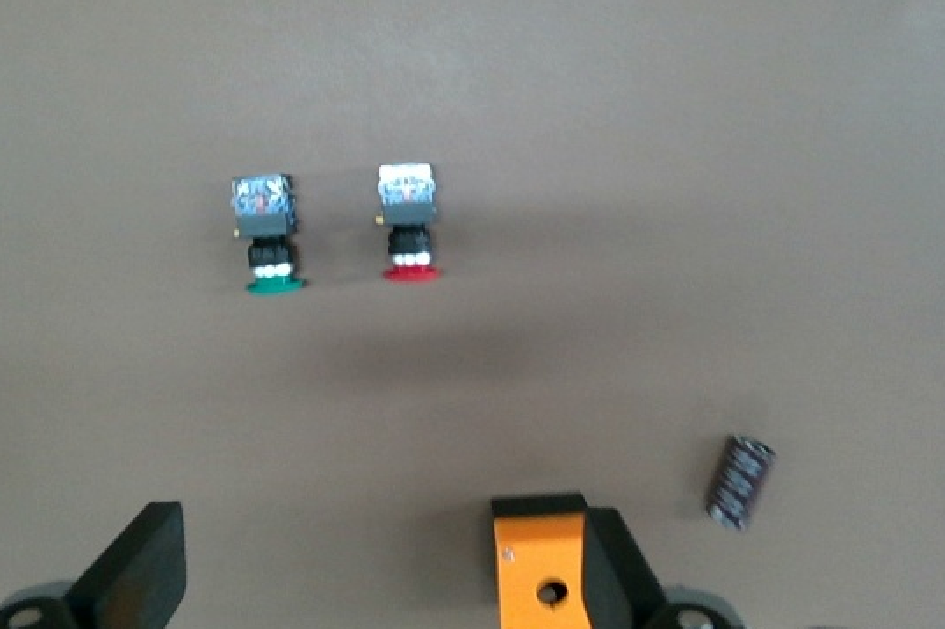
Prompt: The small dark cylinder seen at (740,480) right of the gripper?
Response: yes

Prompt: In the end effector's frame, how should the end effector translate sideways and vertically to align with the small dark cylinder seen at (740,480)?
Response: 9.2 in to the right, then 4.9 in down

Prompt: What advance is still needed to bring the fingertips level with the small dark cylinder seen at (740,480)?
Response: 12.2 in

